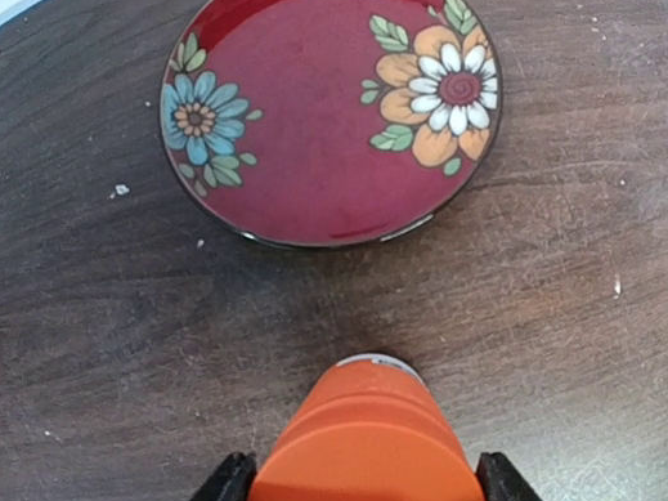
Has pixel (x=225, y=423) got more than 0.41 m of space between it and the camera? (Y/N) -> N
In this picture, how far from the camera is pixel (x=482, y=286)? -> 0.183 m
Determine the distance from pixel (x=346, y=62) to pixel (x=225, y=423). -> 0.178 m
From where the camera stands, is pixel (x=312, y=439) or pixel (x=346, y=62) closer? -> pixel (x=312, y=439)
What's the distance from my viewpoint to pixel (x=658, y=406)? -> 0.166 m
distance camera pixel (x=345, y=141) -> 0.189 m
Camera-to-pixel (x=418, y=256) range? -> 0.187 m
